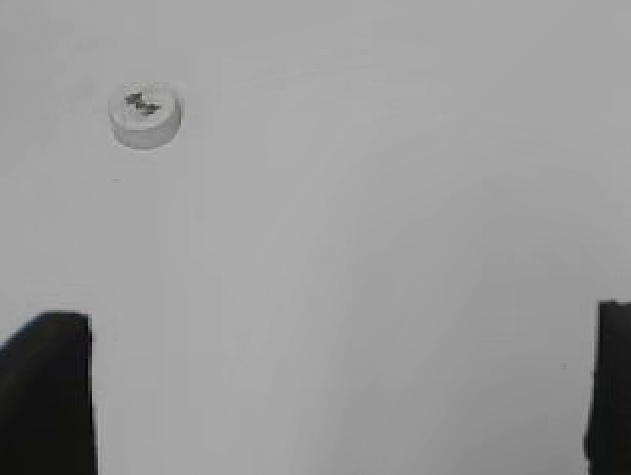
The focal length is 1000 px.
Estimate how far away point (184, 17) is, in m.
0.46
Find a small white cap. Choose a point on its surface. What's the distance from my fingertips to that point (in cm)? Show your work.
Where the fingertips would meet: pixel (347, 384), depth: about 12.1 cm
Small white cap: pixel (141, 111), depth: about 41.8 cm
Ahead = object depth - fingertip depth = 41.8 - 12.1 = 29.7 cm
Right of the fingertips: about -8.9 cm
Down from the fingertips: about -5.2 cm
Total distance = sqrt(ahead^2 + right^2 + down^2) = sqrt(29.7^2 + (-8.9)^2 + (-5.2)^2) = 31.4 cm
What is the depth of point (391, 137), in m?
0.43
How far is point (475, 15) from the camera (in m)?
0.47
